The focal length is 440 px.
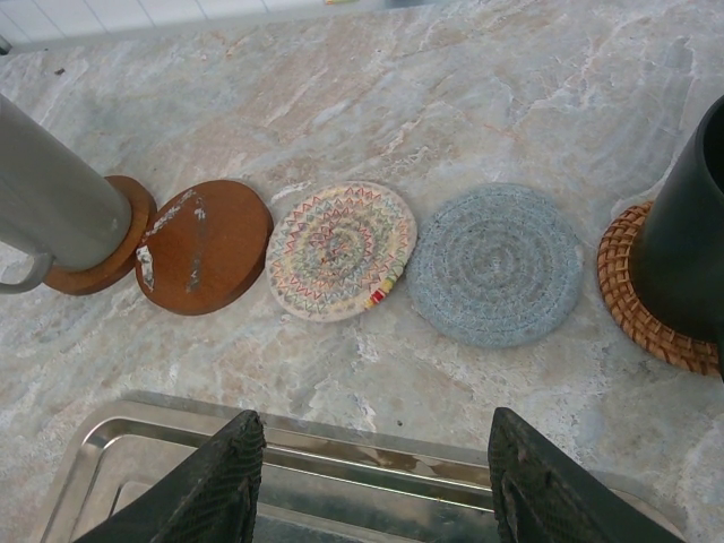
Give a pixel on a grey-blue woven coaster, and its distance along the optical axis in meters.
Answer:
[494,263], 0.266 meters

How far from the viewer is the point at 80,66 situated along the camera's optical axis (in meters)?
0.501

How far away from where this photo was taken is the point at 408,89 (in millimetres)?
354

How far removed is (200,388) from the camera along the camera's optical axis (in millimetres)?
287

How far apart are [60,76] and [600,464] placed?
0.634 m

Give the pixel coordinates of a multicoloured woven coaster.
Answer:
(339,249)

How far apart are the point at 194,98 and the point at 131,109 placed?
7.3 centimetres

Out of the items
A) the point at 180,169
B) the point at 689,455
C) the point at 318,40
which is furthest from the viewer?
the point at 318,40

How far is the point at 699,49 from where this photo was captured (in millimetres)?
301

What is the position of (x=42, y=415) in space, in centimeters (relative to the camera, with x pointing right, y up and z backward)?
(-22.9, -10.2, -31.0)

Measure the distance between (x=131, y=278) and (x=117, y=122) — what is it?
0.192 m

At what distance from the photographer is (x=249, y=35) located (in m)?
0.443

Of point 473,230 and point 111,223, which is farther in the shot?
point 111,223

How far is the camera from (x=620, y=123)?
0.292 m

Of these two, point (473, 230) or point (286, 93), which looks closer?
point (473, 230)

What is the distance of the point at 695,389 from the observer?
8.57 inches

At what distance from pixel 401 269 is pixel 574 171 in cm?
13.1

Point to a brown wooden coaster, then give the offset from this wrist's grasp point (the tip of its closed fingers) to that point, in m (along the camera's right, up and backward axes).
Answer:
(204,242), offset (-0.121, 0.056, -0.229)

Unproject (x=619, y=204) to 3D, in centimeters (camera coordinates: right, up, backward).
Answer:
(15.5, 4.2, -26.8)

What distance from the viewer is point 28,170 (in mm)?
272

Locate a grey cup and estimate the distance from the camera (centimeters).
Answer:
(52,204), 29.1 centimeters

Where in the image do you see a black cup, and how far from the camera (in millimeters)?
[691, 226], 172 millimeters

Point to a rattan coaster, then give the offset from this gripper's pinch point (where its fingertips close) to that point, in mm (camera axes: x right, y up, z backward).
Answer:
(628,294), offset (141, 22, -145)
